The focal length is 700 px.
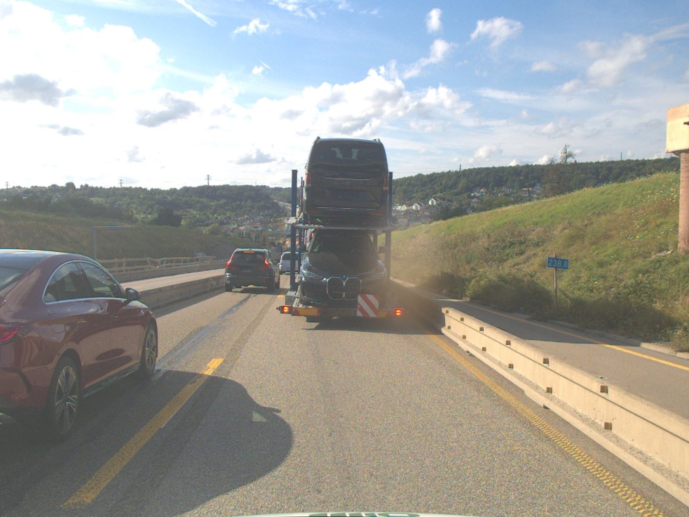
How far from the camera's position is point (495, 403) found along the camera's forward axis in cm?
708

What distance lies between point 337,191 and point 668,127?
12234 mm

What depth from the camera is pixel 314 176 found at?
14.4 metres

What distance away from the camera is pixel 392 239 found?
17383 mm

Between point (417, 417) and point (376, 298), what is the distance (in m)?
7.21

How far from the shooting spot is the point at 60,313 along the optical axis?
550cm

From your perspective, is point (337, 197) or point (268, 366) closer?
point (268, 366)

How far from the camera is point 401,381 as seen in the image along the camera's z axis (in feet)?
27.4

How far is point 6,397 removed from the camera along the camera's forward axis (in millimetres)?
4400

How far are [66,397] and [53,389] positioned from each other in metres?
0.16

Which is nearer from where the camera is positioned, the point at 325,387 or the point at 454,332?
the point at 325,387

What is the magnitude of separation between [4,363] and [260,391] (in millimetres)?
3523

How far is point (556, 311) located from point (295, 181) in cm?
694

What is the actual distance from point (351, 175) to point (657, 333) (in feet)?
21.2

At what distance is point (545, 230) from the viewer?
41317 millimetres

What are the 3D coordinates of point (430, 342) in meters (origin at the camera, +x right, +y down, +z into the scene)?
(1.49, 1.38, 12.09)

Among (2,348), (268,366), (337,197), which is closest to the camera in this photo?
(2,348)

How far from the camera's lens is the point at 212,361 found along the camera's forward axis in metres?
9.73

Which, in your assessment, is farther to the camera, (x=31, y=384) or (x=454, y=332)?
(x=454, y=332)

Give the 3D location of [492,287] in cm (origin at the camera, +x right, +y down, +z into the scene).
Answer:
(469, 87, 2214)

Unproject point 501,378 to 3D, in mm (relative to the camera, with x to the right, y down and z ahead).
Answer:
(1941, 1415, 8671)

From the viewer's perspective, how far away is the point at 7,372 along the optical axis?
4.41 meters

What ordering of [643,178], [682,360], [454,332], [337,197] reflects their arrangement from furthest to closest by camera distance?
[643,178] > [337,197] > [454,332] > [682,360]
